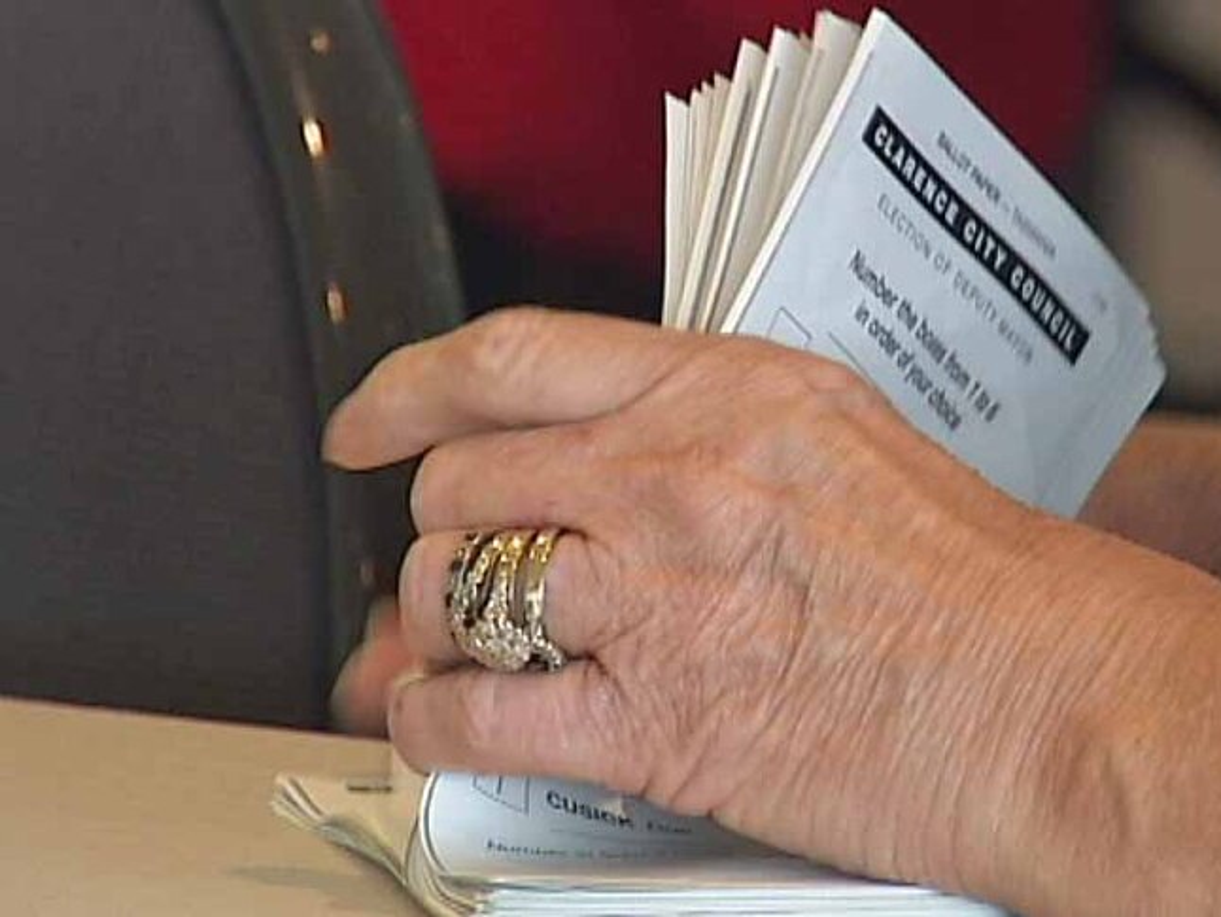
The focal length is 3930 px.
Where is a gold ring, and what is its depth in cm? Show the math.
Location: (503, 600)
Opposite edges: (498, 532), (509, 670)
Size in the image = sqrt((509 - 498)**2 + (670 - 532)**2) = 138 px
Real size ~ 2.4 cm
Distance = focal length * real size / size in the image = 3930 * 2.4 / 138 = 68.3 cm
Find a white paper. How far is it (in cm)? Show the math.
Location: (955, 282)
Opposite edges: (826, 120), (1102, 467)
Size in the image = sqrt((1102 - 826)**2 + (467 - 120)**2) = 443 px
Real size ~ 8.0 cm
Distance = focal length * real size / size in the image = 3930 * 8.0 / 443 = 71.0 cm
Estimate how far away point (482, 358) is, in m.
0.688
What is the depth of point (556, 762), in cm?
67.3
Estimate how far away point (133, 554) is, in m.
0.934
